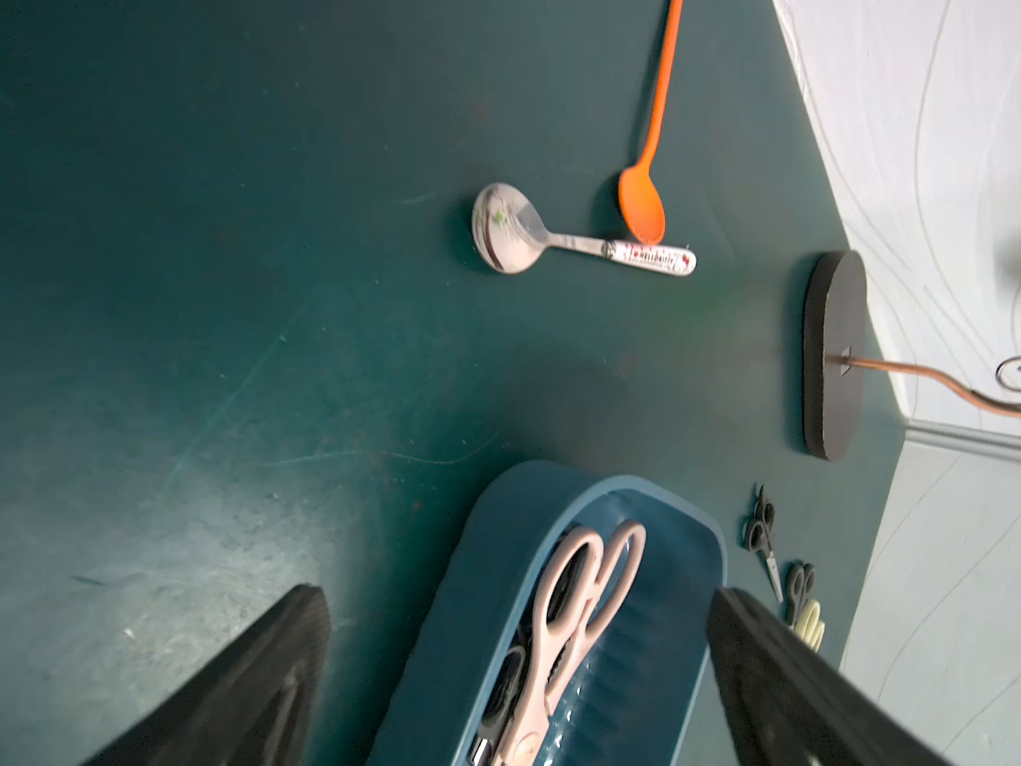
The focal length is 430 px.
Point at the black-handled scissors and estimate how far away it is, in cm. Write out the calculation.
Position in the image: (800, 578)
Opposite edges: (800, 562), (800, 615)
Apparent size = 615 - 562 = 53 px
Actual size ≈ 6.4 cm
Distance = focal length * actual size / apparent size = 430 * 6.4 / 53 = 51.9 cm
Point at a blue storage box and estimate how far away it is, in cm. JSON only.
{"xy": [625, 706], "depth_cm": 25.7}
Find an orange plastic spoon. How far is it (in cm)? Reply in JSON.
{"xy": [642, 211], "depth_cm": 24.9}
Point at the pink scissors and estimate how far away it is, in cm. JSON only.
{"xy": [561, 639], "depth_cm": 22.0}
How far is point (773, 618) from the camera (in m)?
0.083
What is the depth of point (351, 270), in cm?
16.8
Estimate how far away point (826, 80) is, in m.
0.372
